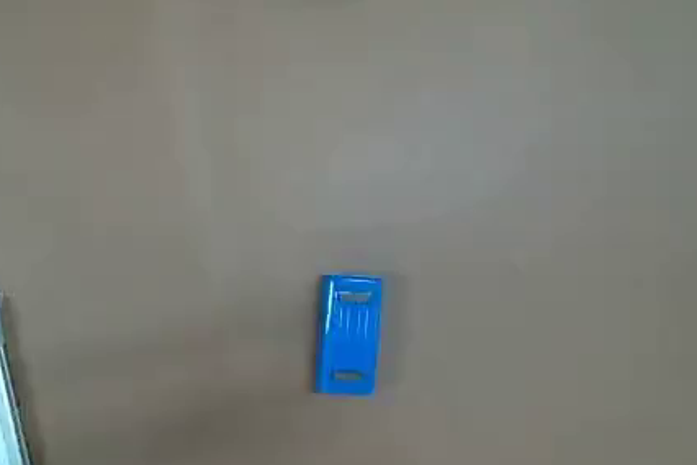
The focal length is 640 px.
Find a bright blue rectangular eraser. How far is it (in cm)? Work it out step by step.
Position in the image: (349, 298)
Edge pixels: (345, 393), (352, 275)
Size in the image = √((352 - 345)² + (393 - 275)²) = 118 px
Real size ≈ 10.7 cm
Depth = focal length · real size / size in the image = 640 · 10.7 / 118 = 58.0 cm
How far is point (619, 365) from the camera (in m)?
0.601
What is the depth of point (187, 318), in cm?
60.6
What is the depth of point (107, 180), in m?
0.598
